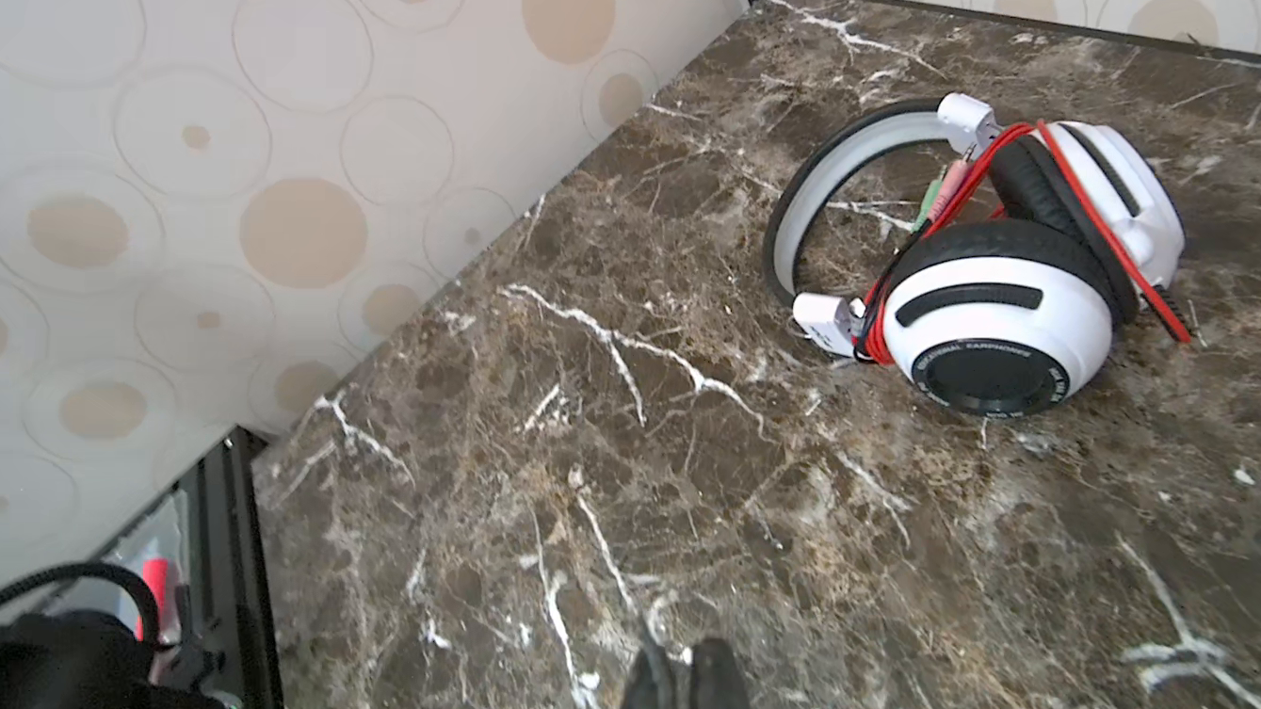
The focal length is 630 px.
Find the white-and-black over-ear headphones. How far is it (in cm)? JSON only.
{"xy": [998, 303], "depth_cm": 26.9}
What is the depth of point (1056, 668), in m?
0.263
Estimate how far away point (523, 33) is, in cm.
64.2
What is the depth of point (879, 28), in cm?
57.7
